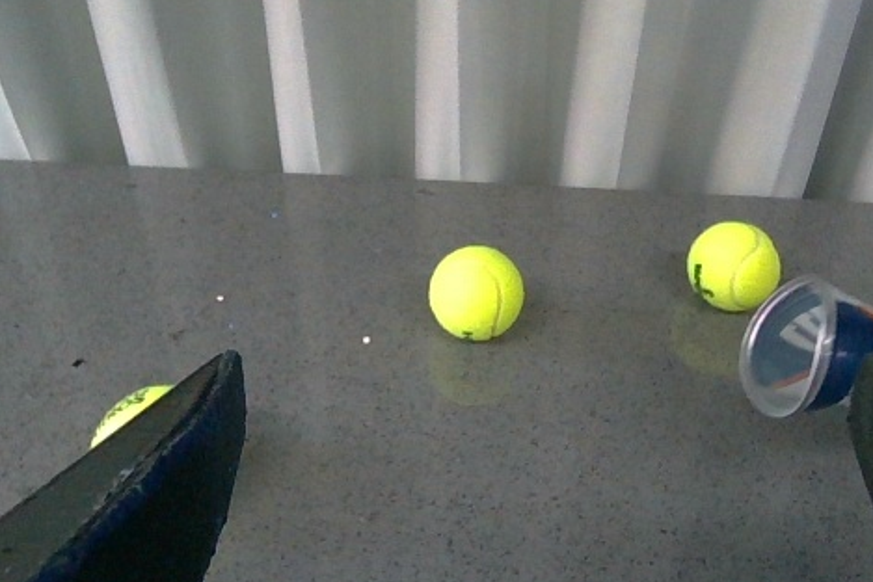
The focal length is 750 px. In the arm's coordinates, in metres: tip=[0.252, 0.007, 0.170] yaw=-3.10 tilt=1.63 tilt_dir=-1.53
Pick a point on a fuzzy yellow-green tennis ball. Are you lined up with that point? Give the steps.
Fuzzy yellow-green tennis ball: at (477, 287)
Where the gripper would land, going straight down: below the image
Offset right in the image ~ -0.001 m
Offset up in the image ~ 0.356 m
Image right, in the arm's axes = (cos(yaw), sin(yaw)) = (cos(-3.10), sin(-3.10)) = (-0.999, -0.042)
Image up, in the arm's axes = (-sin(yaw), cos(yaw)) = (0.042, -0.999)
Move = offset right * image right + offset up * image up = -0.001 * (-0.999, -0.042) + 0.356 * (0.042, -0.999) = (0.016, -0.356) m
New position = tip + move = (0.252, 0.007) + (0.016, -0.356) = (0.268, -0.349) m
Distance to move = sqrt(0.016**2 + (-0.356)**2) = 0.356 m
Lined up (within 0.02 m)? 0.356 >= 0.02, so no
